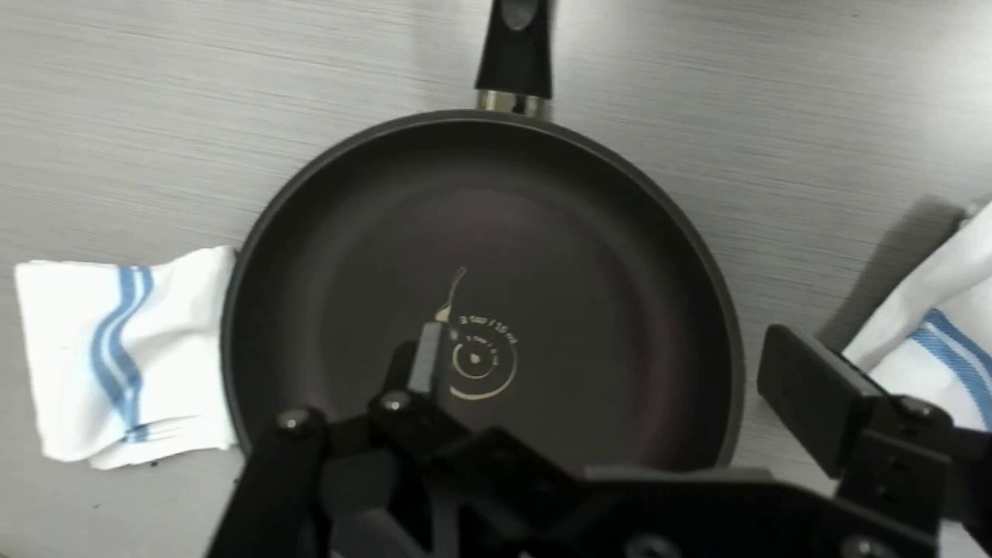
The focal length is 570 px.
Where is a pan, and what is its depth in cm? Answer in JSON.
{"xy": [466, 219], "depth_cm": 38.8}
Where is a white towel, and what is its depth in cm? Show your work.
Pixel: (122, 320)
Edges: (124, 266), (139, 462)
Span in the image = sqrt((139 - 124)**2 + (462 - 266)**2) = 197 px
True span ~ 15.4 cm
Distance from the camera = focal length * true span / span in the image = 570 * 15.4 / 197 = 44.6 cm
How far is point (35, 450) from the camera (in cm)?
47.8
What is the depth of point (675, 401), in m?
0.38
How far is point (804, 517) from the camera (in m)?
0.09
